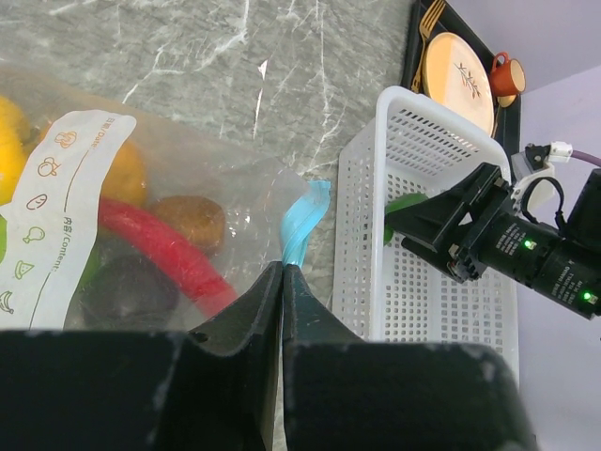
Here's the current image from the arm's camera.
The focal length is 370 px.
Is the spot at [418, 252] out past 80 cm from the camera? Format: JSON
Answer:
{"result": false}
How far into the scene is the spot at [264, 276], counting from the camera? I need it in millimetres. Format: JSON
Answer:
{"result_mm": 124}
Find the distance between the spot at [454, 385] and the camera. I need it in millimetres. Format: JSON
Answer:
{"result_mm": 31}
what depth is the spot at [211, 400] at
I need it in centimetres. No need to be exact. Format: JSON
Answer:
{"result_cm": 5}
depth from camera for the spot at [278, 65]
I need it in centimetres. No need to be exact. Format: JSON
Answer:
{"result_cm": 42}
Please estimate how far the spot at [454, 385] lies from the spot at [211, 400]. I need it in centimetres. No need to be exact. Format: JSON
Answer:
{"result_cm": 3}
